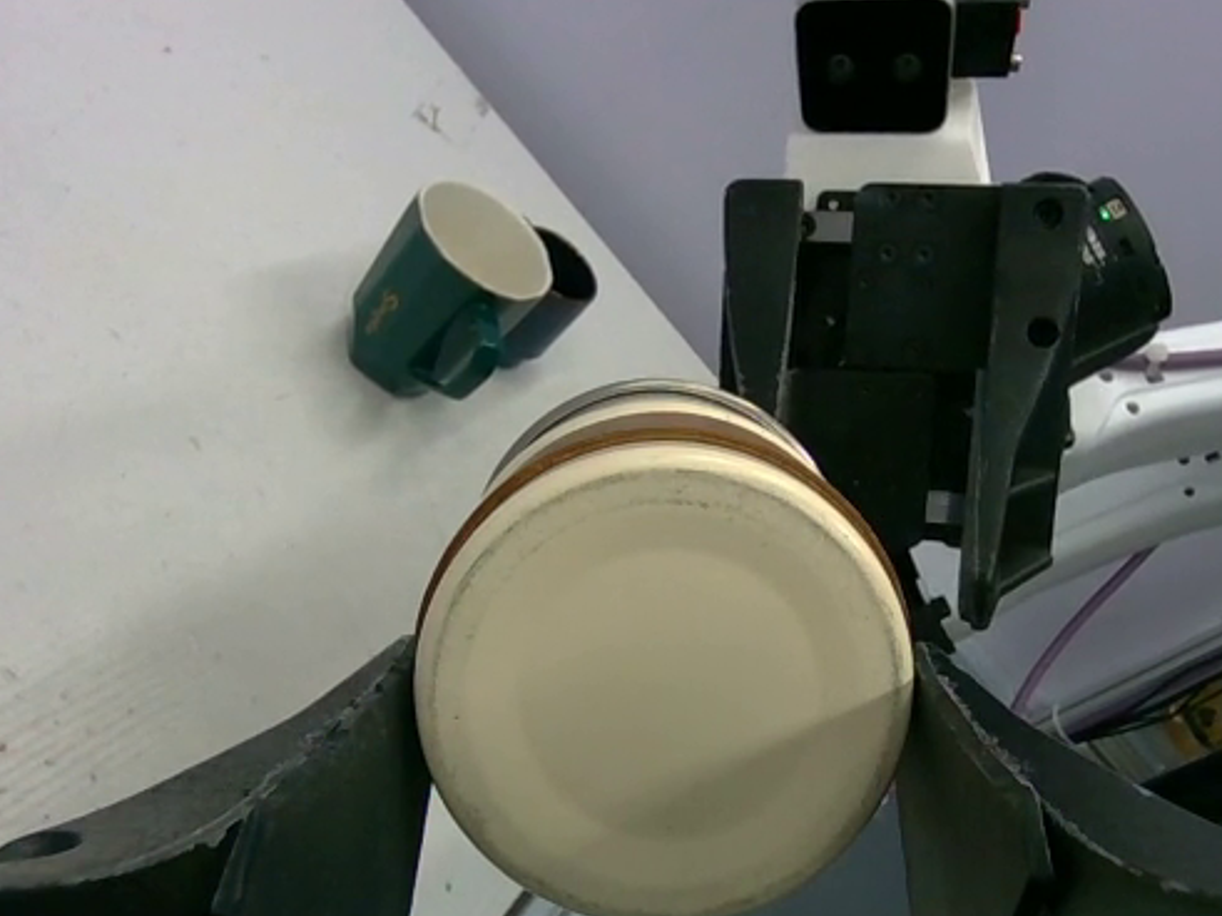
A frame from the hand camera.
The estimated width of the teal cup is 8.2 centimetres.
The real-world length of the teal cup comes to approximately 12.8 centimetres.
